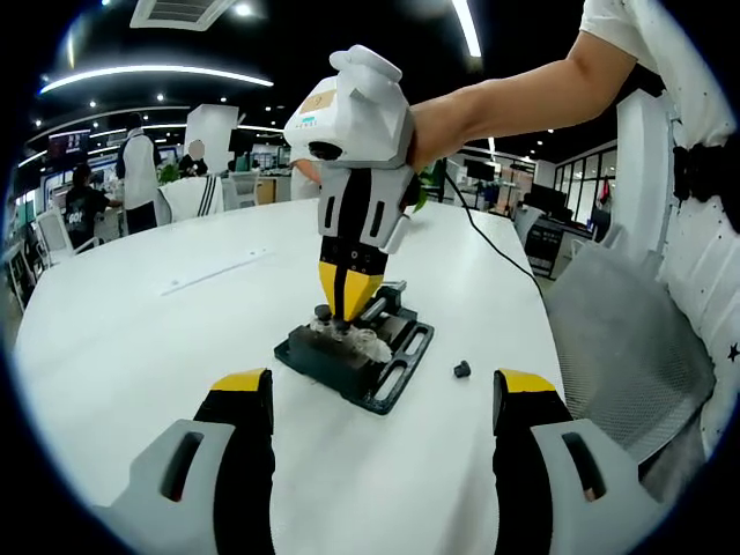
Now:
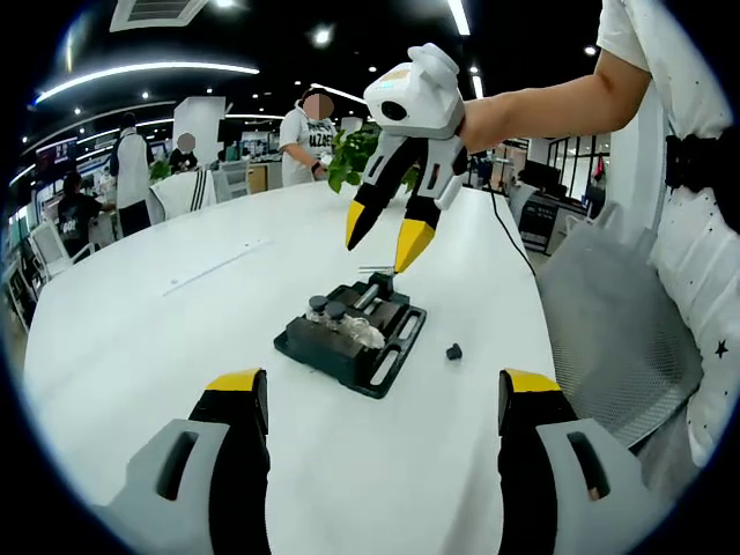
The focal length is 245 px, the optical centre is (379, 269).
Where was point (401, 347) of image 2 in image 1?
[408, 363]
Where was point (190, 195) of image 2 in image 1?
[198, 201]
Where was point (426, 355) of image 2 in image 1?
[432, 372]
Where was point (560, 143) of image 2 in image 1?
[566, 167]
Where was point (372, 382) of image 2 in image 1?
[377, 397]
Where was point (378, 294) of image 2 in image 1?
[385, 308]
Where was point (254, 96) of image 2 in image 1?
[267, 109]
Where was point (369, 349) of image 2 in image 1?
[375, 363]
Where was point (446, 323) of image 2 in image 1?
[454, 340]
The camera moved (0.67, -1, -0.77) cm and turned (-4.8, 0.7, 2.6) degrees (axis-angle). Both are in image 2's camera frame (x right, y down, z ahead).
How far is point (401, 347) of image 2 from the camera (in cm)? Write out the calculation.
In image 1: (408, 363)
Lens distortion: small
With the camera's turn undone = (408, 363) rotated by (4.8, -0.7, -2.6) degrees = (408, 339)
Parallax in y = 339 - 347 = -8 px, too small to triangulate
Estimated depth: about 26.8 cm
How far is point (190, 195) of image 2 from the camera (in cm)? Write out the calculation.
In image 1: (198, 201)
Lens distortion: too large to triangulate
Estimated depth: about 84.3 cm
